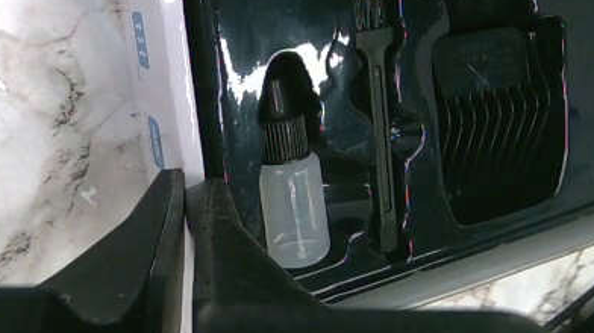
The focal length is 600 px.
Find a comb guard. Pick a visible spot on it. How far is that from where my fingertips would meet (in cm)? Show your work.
Where the fingertips would meet: pixel (189, 194), depth ~ 14.9 cm
Comb guard: pixel (499, 127), depth ~ 18.9 cm
Forward = object depth - fingertip depth = 18.9 - 14.9 = 4.0 cm
Right of the fingertips ~ 9.7 cm
Down from the fingertips ~ -1.6 cm
Distance = sqrt(forward**2 + right**2 + down**2) = sqrt(4.0**2 + 9.7**2 + (-1.6)**2) = 10.6 cm
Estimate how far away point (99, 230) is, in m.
0.20
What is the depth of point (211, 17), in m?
0.14
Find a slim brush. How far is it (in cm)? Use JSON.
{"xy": [378, 112], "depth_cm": 17.0}
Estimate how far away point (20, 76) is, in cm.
18.5
